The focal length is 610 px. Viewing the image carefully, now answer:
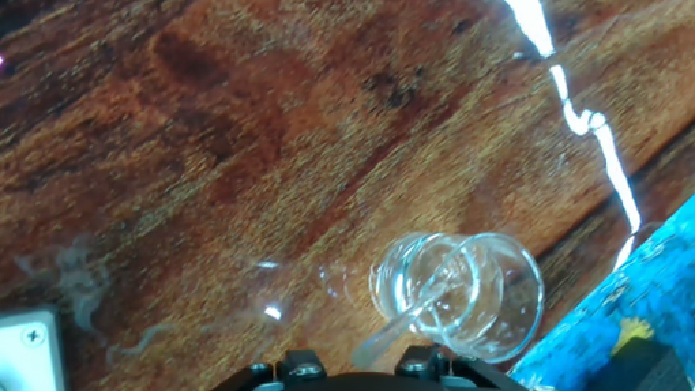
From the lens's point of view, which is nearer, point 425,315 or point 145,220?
point 145,220

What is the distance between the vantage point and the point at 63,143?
16.66 inches

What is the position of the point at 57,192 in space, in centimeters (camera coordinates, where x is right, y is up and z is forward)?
(-19.4, 0.2, 42.1)

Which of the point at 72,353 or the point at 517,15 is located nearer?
the point at 72,353

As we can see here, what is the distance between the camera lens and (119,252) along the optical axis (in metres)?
0.434

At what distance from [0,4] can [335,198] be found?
0.865 ft

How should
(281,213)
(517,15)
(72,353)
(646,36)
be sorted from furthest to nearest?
(646,36), (517,15), (281,213), (72,353)

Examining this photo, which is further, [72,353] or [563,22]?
[563,22]

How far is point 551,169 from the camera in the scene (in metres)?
0.562

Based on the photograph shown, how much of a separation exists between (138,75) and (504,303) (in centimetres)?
33.6

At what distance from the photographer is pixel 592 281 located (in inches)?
22.72

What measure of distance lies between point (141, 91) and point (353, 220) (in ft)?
0.605

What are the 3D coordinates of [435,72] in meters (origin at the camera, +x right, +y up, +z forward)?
(0.075, 0.104, 0.522)

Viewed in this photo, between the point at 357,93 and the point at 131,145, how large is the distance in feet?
0.580

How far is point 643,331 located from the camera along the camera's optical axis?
0.599 metres

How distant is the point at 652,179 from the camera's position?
604 millimetres

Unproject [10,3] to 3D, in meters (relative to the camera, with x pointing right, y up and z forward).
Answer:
(-0.222, 0.126, 0.414)

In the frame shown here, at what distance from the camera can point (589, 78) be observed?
0.578 meters

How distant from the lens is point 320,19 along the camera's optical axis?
48.7 cm

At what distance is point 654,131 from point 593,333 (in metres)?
0.209

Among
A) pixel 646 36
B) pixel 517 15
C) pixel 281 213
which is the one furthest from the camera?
pixel 646 36

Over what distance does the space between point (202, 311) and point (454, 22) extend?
0.315 metres

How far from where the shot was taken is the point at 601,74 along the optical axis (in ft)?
1.914
